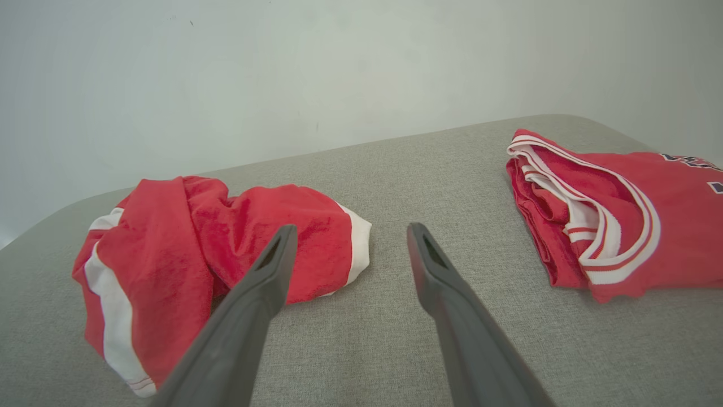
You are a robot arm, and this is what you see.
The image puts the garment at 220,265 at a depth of 19 centimetres.
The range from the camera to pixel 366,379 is 17 centimetres.
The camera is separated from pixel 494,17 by 49 centimetres.
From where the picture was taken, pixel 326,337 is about 20 centimetres away.
